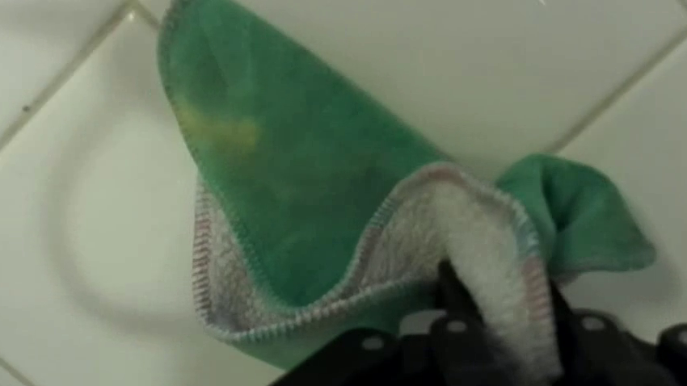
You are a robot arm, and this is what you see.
Operator: Could you estimate how far point (305, 14) is from the camera?
Robot: Approx. 16.9 cm
Operator: Camera-wise, point (596, 344) or point (416, 261), which is closer?
Robot: Point (596, 344)
Operator: In this photo, does point (617, 165) lie less than 30 cm from the point the shot was taken from? Reply YES or NO.
Robot: YES
Operator: How far back from the lens is point (250, 83)?
Robot: Approx. 15.9 cm
Operator: What distance is point (135, 20) from the camera at?
Robot: Approx. 17.2 cm
Operator: Give the 3D distance separating point (135, 20) and point (305, 14).
Robot: Approx. 4.7 cm
Operator: Point (588, 172) — depth?
Robot: Approx. 16.0 cm
